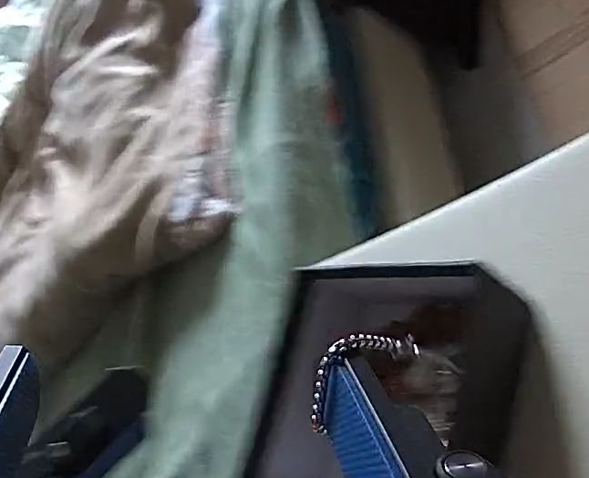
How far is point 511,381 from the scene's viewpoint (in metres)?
0.221

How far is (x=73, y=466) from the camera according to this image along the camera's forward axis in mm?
154

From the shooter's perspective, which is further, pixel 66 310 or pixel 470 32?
pixel 470 32

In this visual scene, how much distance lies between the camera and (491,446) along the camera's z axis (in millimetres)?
210

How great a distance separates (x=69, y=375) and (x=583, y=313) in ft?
1.679

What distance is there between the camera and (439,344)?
0.248 m

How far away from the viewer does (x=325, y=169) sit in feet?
1.554

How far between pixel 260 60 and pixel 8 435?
1.595 feet

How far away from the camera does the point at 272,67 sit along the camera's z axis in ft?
1.689

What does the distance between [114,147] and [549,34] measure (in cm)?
68.8

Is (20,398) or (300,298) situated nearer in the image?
(20,398)

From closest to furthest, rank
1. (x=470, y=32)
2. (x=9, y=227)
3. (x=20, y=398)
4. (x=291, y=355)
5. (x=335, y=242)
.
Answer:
(x=20, y=398), (x=291, y=355), (x=335, y=242), (x=9, y=227), (x=470, y=32)

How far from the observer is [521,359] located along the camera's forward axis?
0.746 ft

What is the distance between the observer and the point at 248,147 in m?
0.474

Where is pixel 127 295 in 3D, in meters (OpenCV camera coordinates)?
(-0.154, 0.054, 0.506)

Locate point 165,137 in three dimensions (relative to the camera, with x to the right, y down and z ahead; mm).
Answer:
(-124, -100, 531)

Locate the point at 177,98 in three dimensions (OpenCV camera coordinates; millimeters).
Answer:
(-117, -144, 553)

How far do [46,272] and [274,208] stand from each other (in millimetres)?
240

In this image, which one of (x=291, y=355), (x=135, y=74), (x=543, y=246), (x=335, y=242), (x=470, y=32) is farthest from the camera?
(x=470, y=32)

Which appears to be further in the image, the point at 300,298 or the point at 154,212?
the point at 154,212

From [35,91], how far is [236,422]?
647 mm

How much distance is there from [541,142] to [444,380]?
0.629m

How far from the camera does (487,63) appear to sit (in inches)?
34.44
